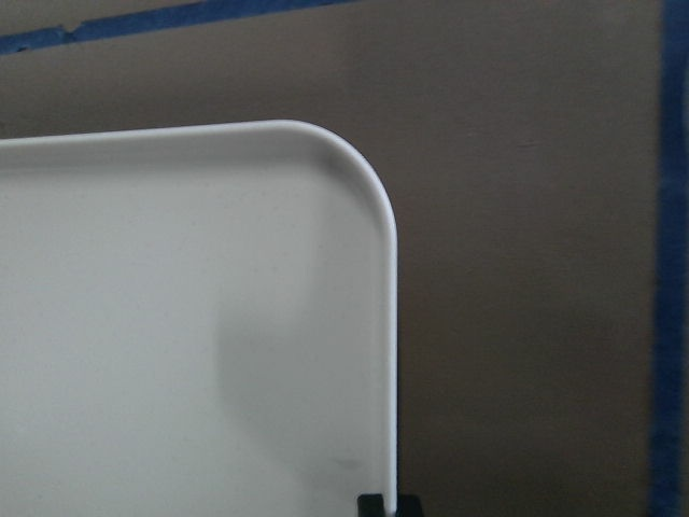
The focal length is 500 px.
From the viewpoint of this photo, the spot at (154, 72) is 9 inches away.
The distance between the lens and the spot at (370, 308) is 7 inches.
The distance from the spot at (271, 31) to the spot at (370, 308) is 5 inches.
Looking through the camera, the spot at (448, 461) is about 8 inches away.
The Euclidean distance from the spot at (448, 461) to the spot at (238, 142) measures 6 inches.
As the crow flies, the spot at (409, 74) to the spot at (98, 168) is 5 inches.
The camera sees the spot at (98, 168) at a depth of 8 inches.
